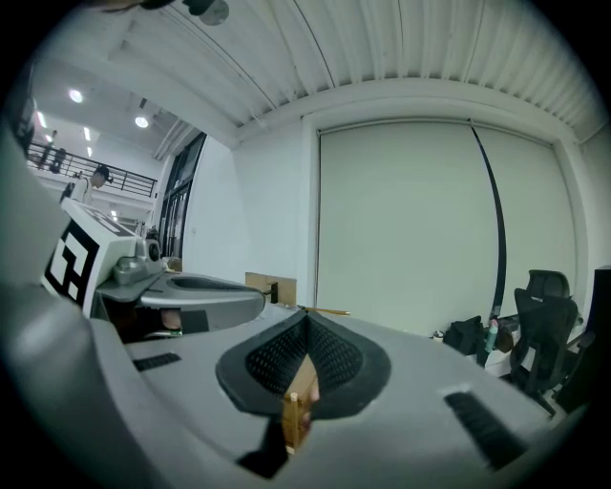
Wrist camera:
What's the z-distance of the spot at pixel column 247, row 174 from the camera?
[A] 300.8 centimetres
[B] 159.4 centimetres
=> [B] 159.4 centimetres
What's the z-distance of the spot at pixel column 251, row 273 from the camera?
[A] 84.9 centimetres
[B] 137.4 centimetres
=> [B] 137.4 centimetres
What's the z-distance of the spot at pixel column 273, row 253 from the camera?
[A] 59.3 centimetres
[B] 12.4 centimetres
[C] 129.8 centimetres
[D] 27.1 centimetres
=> [C] 129.8 centimetres
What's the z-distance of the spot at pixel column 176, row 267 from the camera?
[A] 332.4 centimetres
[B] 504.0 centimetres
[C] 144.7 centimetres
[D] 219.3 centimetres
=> [D] 219.3 centimetres
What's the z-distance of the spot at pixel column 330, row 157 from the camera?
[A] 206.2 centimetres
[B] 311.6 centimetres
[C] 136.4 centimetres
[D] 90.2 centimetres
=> [C] 136.4 centimetres
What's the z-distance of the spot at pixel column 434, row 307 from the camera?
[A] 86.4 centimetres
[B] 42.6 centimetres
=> [A] 86.4 centimetres
